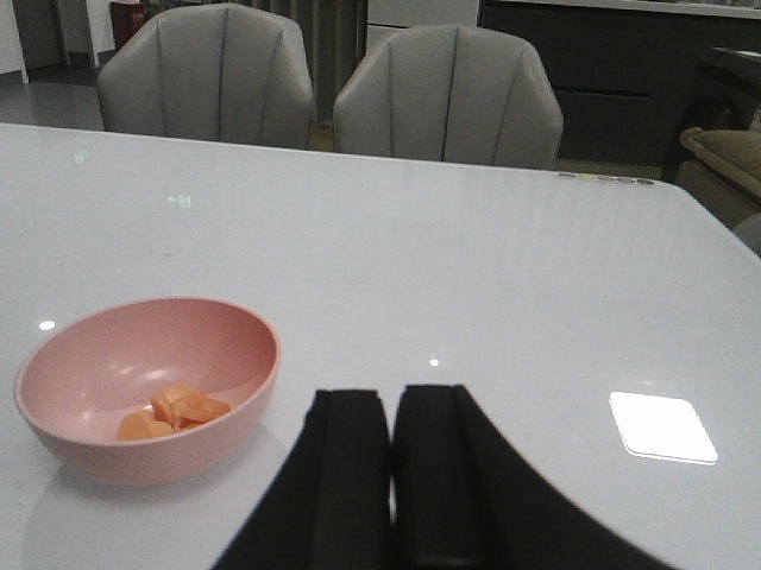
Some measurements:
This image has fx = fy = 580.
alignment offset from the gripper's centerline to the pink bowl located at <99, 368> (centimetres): left by 16.8, down by 10.5
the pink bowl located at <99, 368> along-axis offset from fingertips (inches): 8.1
